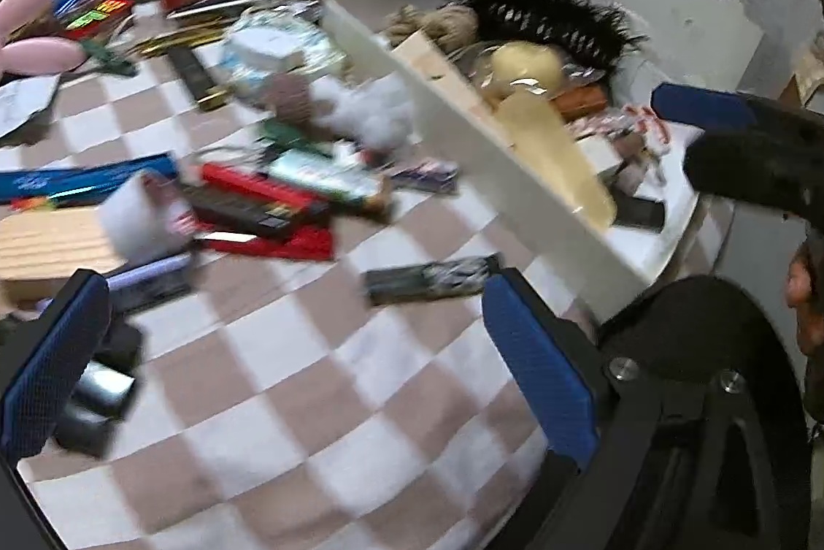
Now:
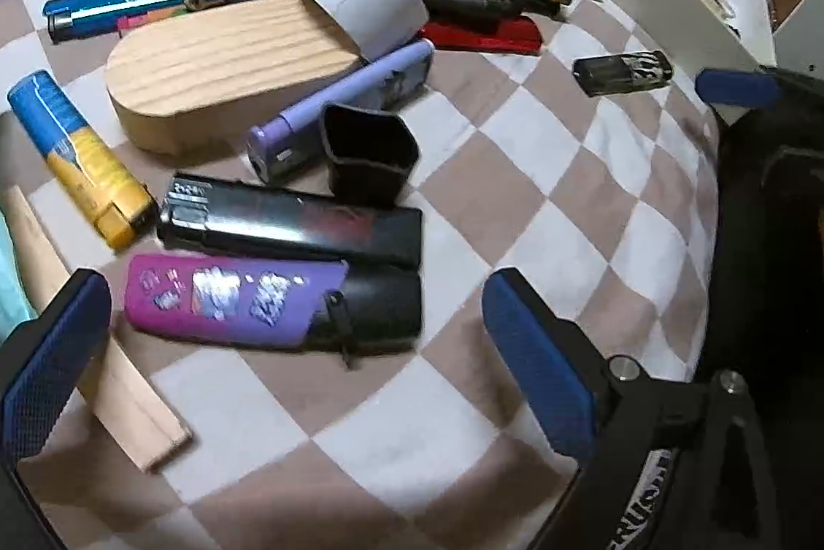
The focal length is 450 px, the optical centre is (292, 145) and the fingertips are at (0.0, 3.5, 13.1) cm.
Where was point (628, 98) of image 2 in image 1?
[427, 307]
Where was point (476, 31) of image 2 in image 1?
[270, 239]
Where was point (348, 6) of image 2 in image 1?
[119, 229]
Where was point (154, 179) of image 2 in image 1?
[4, 312]
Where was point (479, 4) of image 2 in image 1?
[270, 217]
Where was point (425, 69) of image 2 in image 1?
[191, 273]
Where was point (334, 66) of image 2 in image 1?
[107, 267]
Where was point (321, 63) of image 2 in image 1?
[99, 264]
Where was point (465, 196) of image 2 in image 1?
[192, 376]
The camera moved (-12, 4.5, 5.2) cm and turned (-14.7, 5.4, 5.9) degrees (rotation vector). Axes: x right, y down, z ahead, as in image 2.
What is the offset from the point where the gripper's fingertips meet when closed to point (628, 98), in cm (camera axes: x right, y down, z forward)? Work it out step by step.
In image 1: (427, 307)
Lens distortion: too large to triangulate
Estimated depth ≈ 18.2 cm
Right of the camera ≈ 17.2 cm
Down from the camera ≈ -2.4 cm
From the fingertips = (right, down, depth) - fingertips = (17.2, -2.4, 18.2) - (0.0, 3.5, 13.1) = (17.2, -5.9, 5.1) cm
Is that point where the fingertips would close? no
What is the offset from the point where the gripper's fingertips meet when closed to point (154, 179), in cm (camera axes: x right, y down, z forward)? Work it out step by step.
In image 1: (4, 312)
Lens distortion: too large to triangulate
Estimated depth ≈ 14.5 cm
Right of the camera ≈ -4.6 cm
Down from the camera ≈ 1.1 cm
From the fingertips = (right, down, depth) - fingertips = (-4.6, 1.1, 14.5) - (0.0, 3.5, 13.1) = (-4.6, -2.4, 1.4) cm
Is that point where the fingertips would close? no
